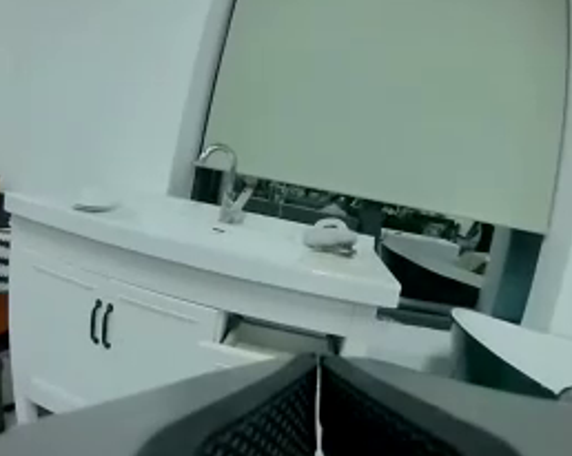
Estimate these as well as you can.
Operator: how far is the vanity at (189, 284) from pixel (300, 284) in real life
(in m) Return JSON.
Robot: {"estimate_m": 0.26}
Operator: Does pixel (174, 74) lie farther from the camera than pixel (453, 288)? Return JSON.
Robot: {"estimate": false}
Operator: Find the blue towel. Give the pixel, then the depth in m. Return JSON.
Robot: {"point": null, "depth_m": null}
